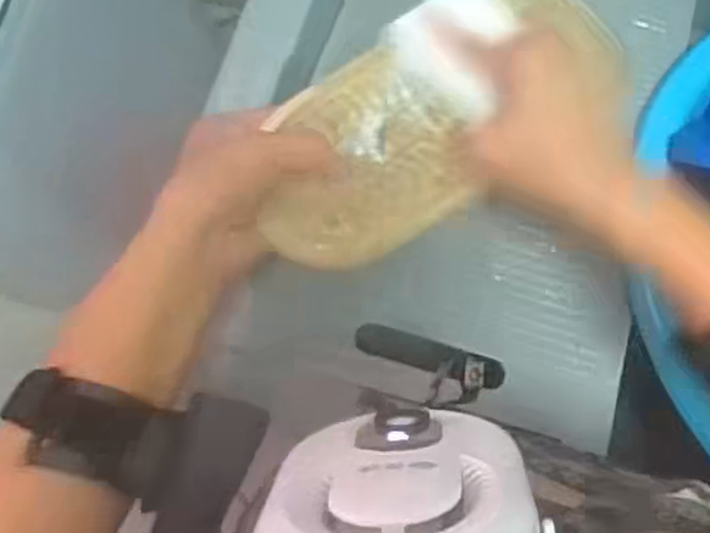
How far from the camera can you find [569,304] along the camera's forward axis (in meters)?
0.501

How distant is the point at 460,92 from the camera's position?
42.9 centimetres

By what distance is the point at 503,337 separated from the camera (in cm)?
50.6

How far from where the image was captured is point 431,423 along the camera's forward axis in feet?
0.925

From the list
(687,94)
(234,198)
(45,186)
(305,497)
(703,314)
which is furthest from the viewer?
(45,186)

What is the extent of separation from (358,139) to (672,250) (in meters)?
0.179

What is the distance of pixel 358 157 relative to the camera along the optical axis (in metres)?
0.432

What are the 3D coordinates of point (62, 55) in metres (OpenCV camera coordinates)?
(-0.252, -0.186, 0.747)

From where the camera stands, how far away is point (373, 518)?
22.4 cm

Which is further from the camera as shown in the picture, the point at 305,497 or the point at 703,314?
the point at 703,314

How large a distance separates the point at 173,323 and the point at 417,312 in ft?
0.624

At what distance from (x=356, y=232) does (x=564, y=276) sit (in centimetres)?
16.3

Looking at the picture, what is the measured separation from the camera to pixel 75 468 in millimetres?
342

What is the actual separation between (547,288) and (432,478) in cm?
29.2

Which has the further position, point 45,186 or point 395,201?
point 45,186

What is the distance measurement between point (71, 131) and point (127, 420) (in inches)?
19.90

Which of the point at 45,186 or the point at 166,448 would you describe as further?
the point at 45,186

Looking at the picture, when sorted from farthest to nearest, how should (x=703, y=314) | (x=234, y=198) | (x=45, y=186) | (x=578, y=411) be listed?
(x=45, y=186) → (x=578, y=411) → (x=234, y=198) → (x=703, y=314)

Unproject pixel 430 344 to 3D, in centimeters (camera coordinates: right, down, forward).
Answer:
(4.9, 5.0, 50.4)

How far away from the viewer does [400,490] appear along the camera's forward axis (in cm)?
23.5

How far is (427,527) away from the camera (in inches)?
8.64

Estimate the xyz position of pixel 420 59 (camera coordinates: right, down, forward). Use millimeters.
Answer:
(36, -113, 429)
